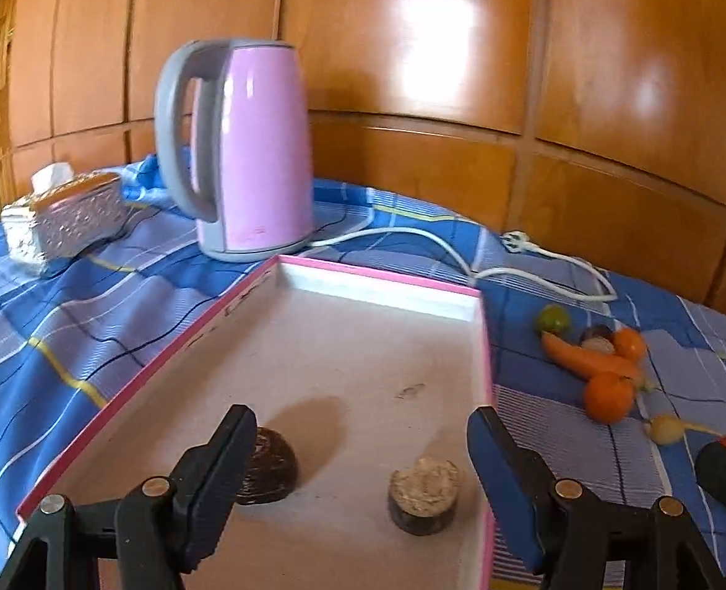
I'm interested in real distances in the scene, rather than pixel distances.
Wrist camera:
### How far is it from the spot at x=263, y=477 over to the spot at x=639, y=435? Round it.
Straight line: 26 cm.

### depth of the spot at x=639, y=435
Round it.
I'd say 21 cm.

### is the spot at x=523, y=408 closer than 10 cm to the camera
no

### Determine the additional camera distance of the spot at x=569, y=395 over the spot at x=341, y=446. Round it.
6 cm farther.

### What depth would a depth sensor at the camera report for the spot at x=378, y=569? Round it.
Approximately 13 cm.

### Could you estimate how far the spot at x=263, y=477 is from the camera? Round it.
About 15 cm from the camera.

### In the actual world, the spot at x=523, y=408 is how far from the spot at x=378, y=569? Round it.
About 16 cm.

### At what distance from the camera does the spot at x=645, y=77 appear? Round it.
Close to 36 cm.

